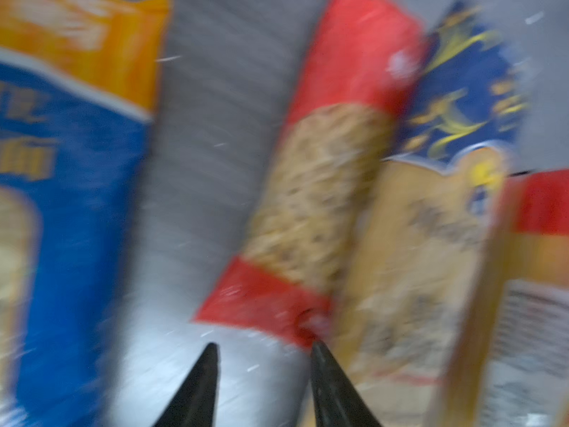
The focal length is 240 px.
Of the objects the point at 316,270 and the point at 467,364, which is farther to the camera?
the point at 467,364

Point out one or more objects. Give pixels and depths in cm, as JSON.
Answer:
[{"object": "red plastic short-pasta bag", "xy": [314, 178], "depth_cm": 12.8}]

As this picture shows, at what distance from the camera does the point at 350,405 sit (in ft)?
0.225

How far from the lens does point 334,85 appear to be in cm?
13.3

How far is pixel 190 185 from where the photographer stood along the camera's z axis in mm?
145

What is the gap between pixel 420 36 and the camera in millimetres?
147

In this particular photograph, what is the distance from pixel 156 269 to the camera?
13.6 cm

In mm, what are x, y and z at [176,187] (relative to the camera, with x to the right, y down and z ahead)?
(-66, -15, 142)

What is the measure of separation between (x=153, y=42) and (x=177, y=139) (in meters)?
0.047

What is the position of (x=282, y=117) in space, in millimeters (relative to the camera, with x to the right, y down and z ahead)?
(-2, -61, 164)

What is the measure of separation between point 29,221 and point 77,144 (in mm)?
32

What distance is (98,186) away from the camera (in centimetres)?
9.8

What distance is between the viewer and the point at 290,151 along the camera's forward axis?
12.6 cm

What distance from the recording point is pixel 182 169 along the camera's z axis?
0.472ft

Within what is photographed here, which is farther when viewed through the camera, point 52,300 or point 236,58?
point 236,58

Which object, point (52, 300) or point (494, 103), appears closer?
point (52, 300)

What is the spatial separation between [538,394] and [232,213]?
0.195 metres

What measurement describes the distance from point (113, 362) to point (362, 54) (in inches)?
8.30
